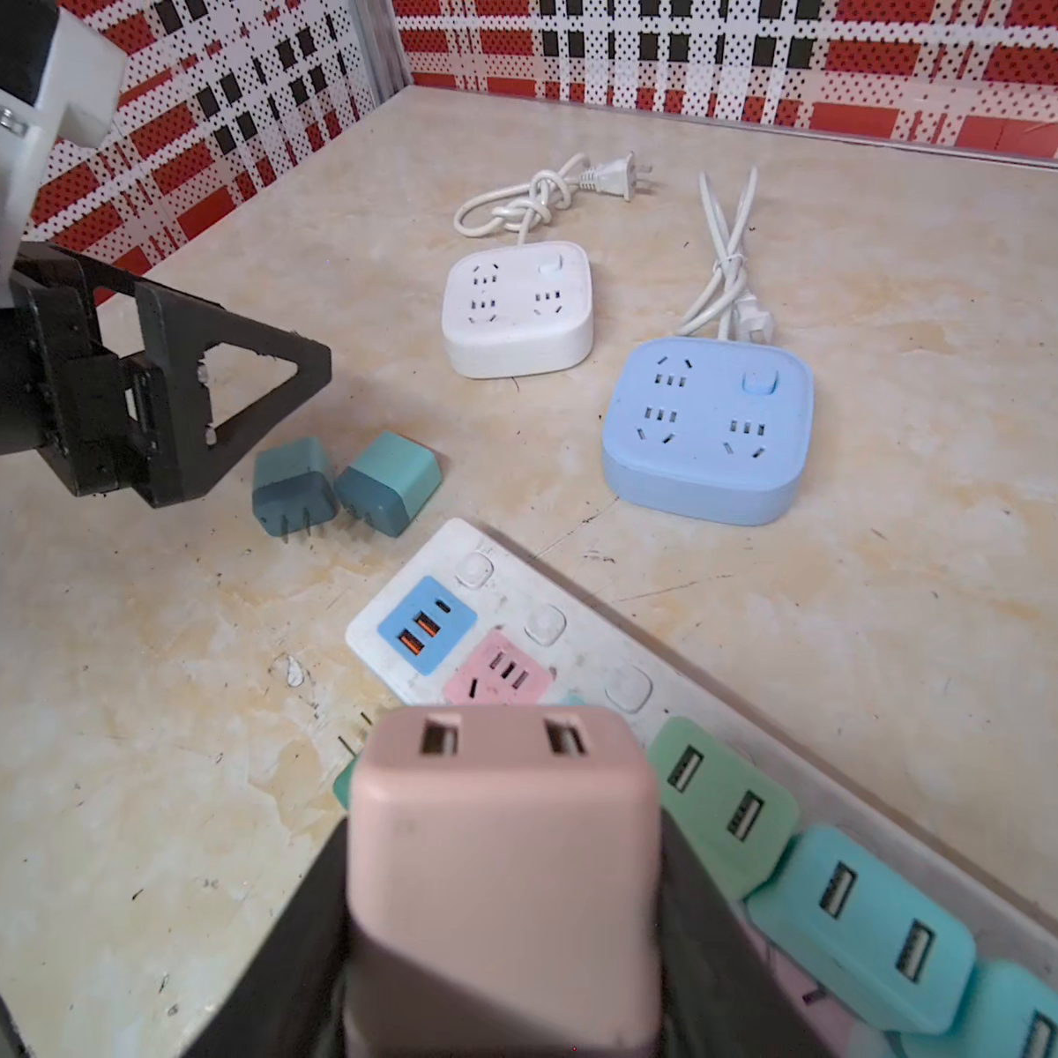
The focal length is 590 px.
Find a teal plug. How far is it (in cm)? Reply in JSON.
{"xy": [392, 479], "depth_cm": 31.9}
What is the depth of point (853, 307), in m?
0.370
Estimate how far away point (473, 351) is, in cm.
37.2
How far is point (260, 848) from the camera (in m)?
0.250
